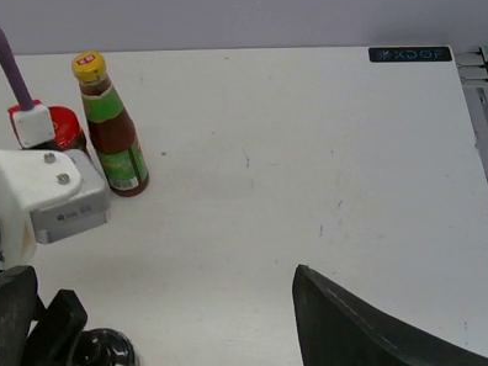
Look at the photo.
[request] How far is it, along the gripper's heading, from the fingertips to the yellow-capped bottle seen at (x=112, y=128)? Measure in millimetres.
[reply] 326
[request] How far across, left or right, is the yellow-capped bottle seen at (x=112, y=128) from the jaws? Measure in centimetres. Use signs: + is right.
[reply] -7.1
